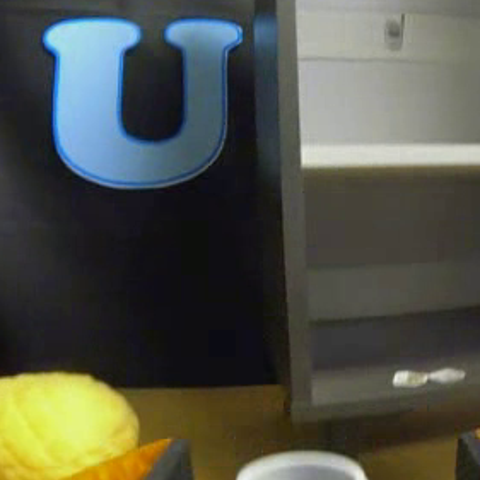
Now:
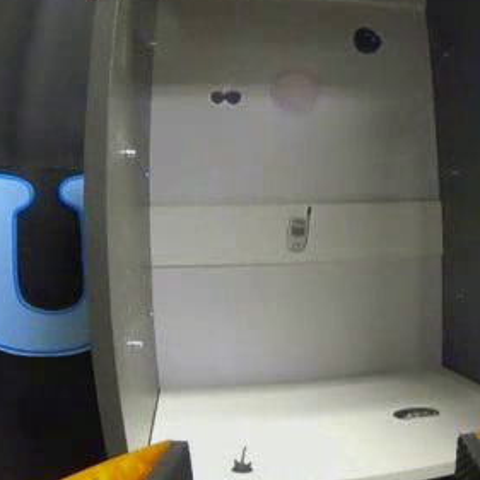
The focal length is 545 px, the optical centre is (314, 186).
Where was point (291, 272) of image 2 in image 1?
[390, 66]
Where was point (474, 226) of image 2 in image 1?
out of view
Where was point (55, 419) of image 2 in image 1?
[148, 252]
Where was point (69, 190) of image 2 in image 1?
[175, 31]
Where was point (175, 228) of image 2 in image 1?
hidden
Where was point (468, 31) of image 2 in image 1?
out of view
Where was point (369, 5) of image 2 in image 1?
out of view
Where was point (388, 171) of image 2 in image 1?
out of view
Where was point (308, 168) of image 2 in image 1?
out of view
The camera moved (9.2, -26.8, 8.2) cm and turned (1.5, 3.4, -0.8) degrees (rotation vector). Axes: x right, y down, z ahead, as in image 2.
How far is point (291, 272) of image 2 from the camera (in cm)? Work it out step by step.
Same point in image 1: (390, 66)
Lens distortion: too large to triangulate
Depth: about 63.7 cm
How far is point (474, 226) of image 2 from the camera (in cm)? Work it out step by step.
Same point in image 1: out of view, so can't triangulate
Depth: about 59.0 cm
